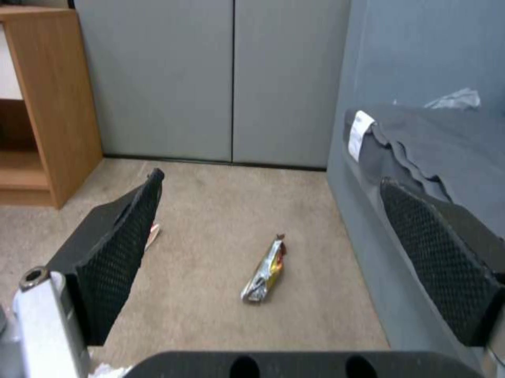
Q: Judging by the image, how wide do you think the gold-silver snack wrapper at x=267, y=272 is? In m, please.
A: 0.056 m
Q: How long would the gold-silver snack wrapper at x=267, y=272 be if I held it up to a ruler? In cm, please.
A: 18.0 cm
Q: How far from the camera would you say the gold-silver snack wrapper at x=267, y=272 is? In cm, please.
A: 63.0 cm
